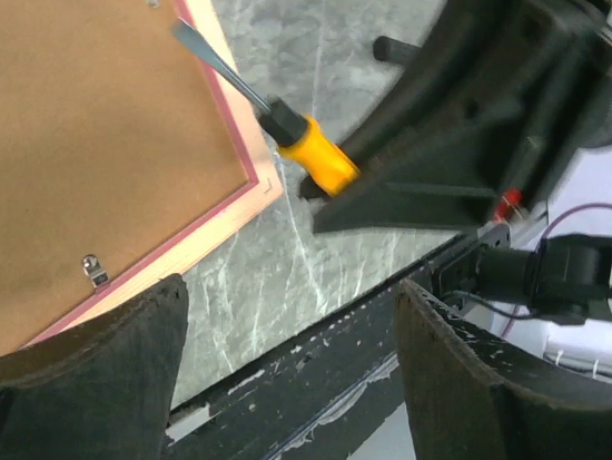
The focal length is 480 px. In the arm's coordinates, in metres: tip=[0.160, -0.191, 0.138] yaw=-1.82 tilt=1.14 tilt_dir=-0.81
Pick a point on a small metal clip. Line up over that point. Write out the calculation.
Small metal clip: at (94, 270)
Where the gripper would land: (106, 262)
Offset right in the image ≈ -0.006 m
Offset up in the image ≈ -0.004 m
Image right, in the arm's axes = (cos(yaw), sin(yaw)) = (cos(-1.82), sin(-1.82)) = (-0.247, -0.969)
Image up, in the arm's axes = (-sin(yaw), cos(yaw)) = (0.969, -0.247)
Move = offset right × image right + offset up × image up = -0.006 × (-0.247, -0.969) + (-0.004) × (0.969, -0.247) = (-0.002, 0.007) m
New position = tip + move = (0.160, -0.191) + (-0.002, 0.007) = (0.158, -0.184) m
Length of the move = √((-0.002)² + 0.007²) = 0.007 m
Lined up to begin with (within 0.02 m)? 0.007 < 0.02, so yes
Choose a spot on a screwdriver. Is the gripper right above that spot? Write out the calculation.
Screwdriver: at (293, 130)
Where the gripper would land: (106, 262)
Offset right in the image ≈ 0.023 m
Offset up in the image ≈ 0.053 m
Image right, in the arm's axes = (cos(yaw), sin(yaw)) = (cos(-1.82), sin(-1.82)) = (-0.247, -0.969)
Image up, in the arm's axes = (-sin(yaw), cos(yaw)) = (0.969, -0.247)
Move = offset right × image right + offset up × image up = 0.023 × (-0.247, -0.969) + 0.053 × (0.969, -0.247) = (0.046, -0.035) m
New position = tip + move = (0.160, -0.191) + (0.046, -0.035) = (0.206, -0.226) m
Length of the move = √(0.046² + (-0.035)²) = 0.058 m
Lined up (within 0.02 m)? 0.058 ≥ 0.02, so no
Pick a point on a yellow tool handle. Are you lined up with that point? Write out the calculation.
Yellow tool handle: at (313, 153)
Where the gripper would land: (106, 262)
Offset right in the image ≈ 0.034 m
Offset up in the image ≈ 0.047 m
Image right, in the arm's axes = (cos(yaw), sin(yaw)) = (cos(-1.82), sin(-1.82)) = (-0.247, -0.969)
Image up, in the arm's axes = (-sin(yaw), cos(yaw)) = (0.969, -0.247)
Move = offset right × image right + offset up × image up = 0.034 × (-0.247, -0.969) + 0.047 × (0.969, -0.247) = (0.037, -0.045) m
New position = tip + move = (0.160, -0.191) + (0.037, -0.045) = (0.197, -0.236) m
Length of the move = √(0.037² + (-0.045)²) = 0.058 m
Lined up (within 0.02 m)? 0.058 ≥ 0.02, so no
